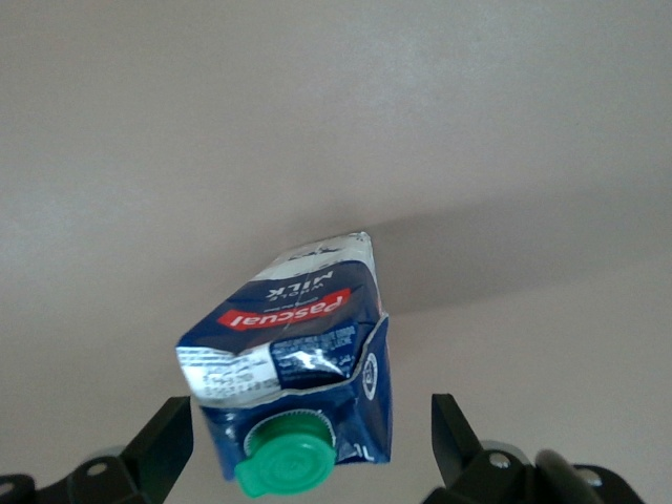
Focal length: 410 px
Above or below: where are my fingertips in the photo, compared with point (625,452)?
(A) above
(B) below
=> A
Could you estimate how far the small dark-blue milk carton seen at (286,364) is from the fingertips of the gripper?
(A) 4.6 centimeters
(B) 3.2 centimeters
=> B
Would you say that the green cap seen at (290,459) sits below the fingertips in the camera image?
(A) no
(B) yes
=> B
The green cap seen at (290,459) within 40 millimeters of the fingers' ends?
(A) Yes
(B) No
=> A
